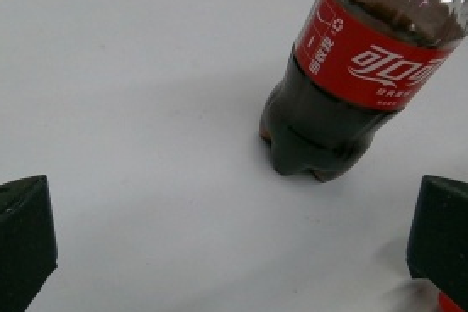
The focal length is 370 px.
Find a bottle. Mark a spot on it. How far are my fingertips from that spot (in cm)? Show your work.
Where the fingertips would meet: pixel (238, 209), depth: about 11.4 cm
Bottle: pixel (385, 27), depth: about 13.7 cm
Forward = object depth - fingertip depth = 13.7 - 11.4 = 2.3 cm
Right of the fingertips: about 5.7 cm
Down from the fingertips: about -6.6 cm
Total distance = sqrt(forward^2 + right^2 + down^2) = sqrt(2.3^2 + 5.7^2 + (-6.6)^2) = 9.0 cm
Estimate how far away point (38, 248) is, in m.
0.083
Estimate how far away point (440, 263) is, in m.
0.086
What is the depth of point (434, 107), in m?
0.289
